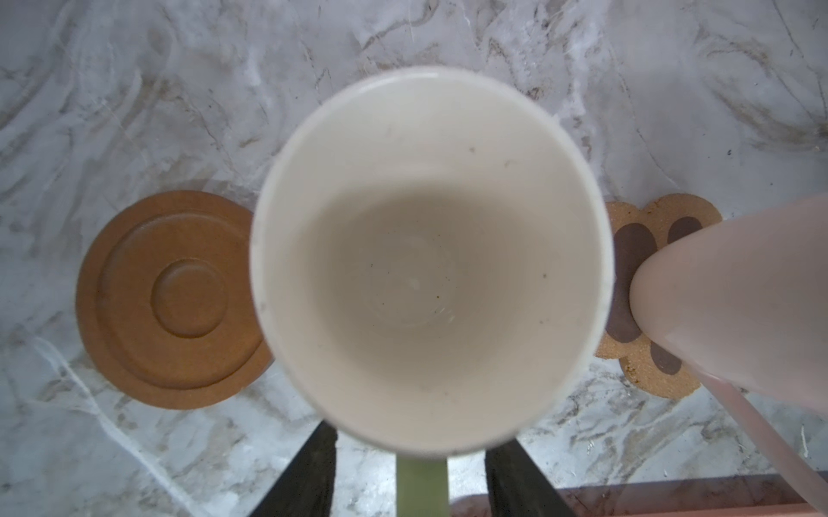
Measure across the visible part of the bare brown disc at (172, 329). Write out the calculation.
True size ~ 10.8 cm
Edge pixels: (154, 196), (184, 408)
Size in the image = sqrt((184 - 154)**2 + (408 - 196)**2) = 214 px
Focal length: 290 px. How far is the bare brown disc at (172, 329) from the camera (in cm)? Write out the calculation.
Distance = focal length * true size / size in the image = 290 * 10.8 / 214 = 14.6 cm
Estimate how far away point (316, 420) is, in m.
0.168
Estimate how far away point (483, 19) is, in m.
0.186
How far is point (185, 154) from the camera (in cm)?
17.0
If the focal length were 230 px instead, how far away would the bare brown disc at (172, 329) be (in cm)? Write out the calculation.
Distance = focal length * true size / size in the image = 230 * 10.8 / 214 = 11.6 cm
